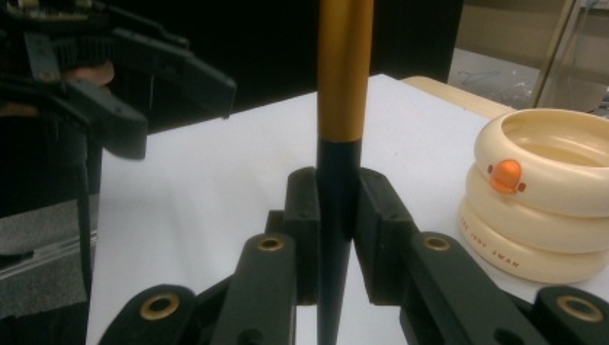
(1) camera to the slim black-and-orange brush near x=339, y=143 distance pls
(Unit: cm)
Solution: approx. 7.5 centimeters
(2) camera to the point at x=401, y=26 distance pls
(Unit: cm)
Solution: approx. 114.5 centimeters
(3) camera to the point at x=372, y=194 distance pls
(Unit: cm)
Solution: approx. 8.0 centimeters
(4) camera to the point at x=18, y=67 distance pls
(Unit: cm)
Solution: approx. 15.5 centimeters
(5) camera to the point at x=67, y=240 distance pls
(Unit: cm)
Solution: approx. 125.4 centimeters
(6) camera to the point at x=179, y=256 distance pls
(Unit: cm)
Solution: approx. 27.7 centimeters
